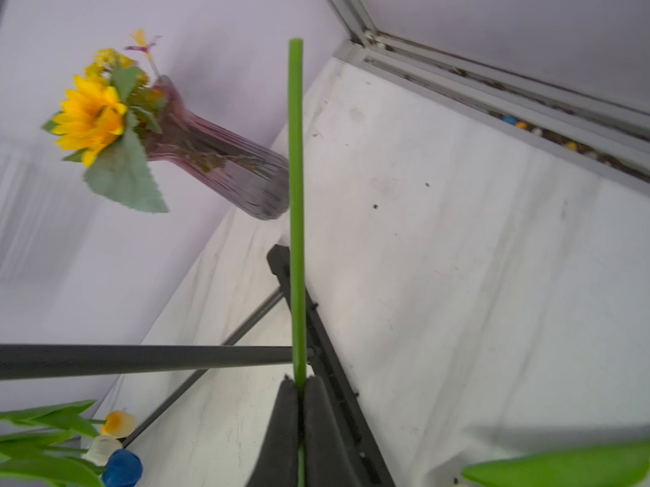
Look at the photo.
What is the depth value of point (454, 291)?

26.9 centimeters

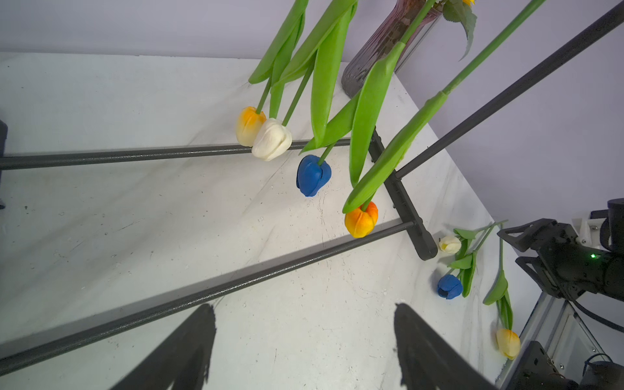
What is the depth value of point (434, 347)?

6.9 centimeters

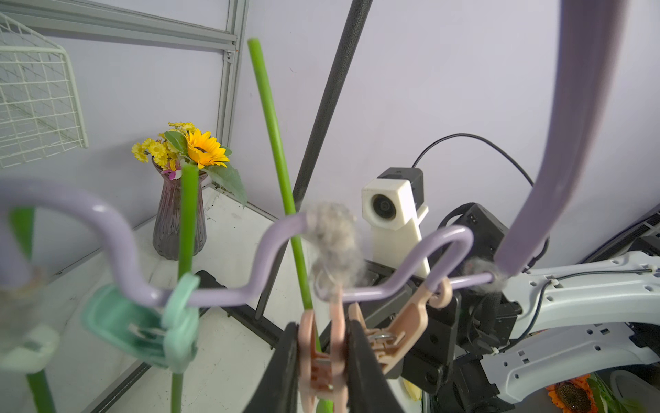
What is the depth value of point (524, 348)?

37.1 centimeters

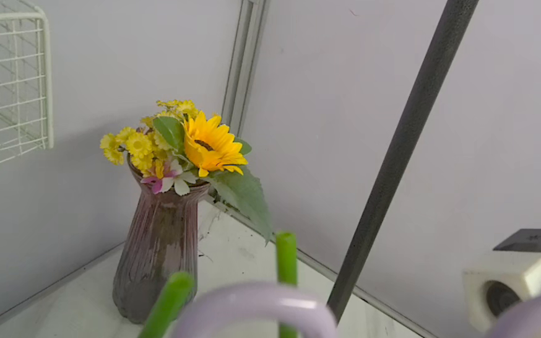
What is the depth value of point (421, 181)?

63.2 centimeters

